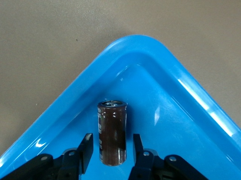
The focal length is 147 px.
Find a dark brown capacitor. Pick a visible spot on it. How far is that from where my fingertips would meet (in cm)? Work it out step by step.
Where the fingertips would meet: at (112, 146), depth ≈ 16.4 cm
Dark brown capacitor: at (112, 131), depth ≈ 13.9 cm
Ahead = object depth − fingertip depth = 13.9 − 16.4 = -2.5 cm
Right of the fingertips ≈ 0.1 cm
Down from the fingertips ≈ -2.4 cm
Total distance = √(ahead² + right² + down²) = √((-2.5)² + 0.1² + (-2.4)²) = 3.5 cm
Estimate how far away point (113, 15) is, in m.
0.150
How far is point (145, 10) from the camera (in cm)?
14.8
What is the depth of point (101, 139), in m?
0.144
